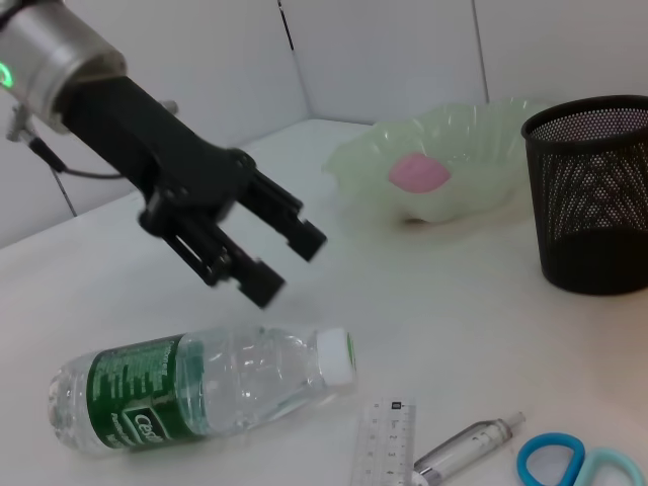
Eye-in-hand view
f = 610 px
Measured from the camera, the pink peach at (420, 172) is 51.6 centimeters away.
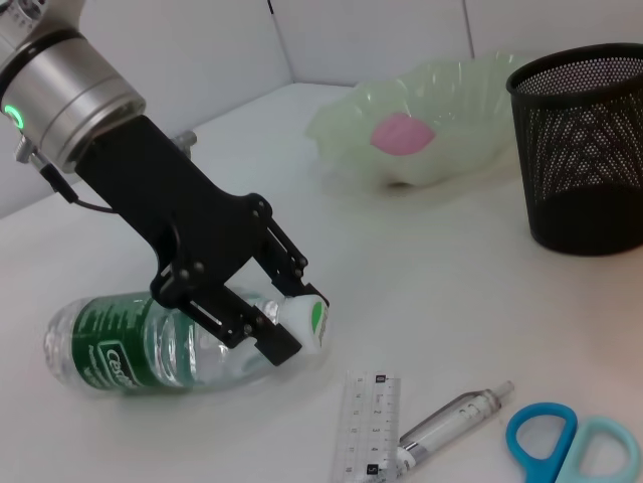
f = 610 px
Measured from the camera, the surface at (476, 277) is 38.5 centimeters away.
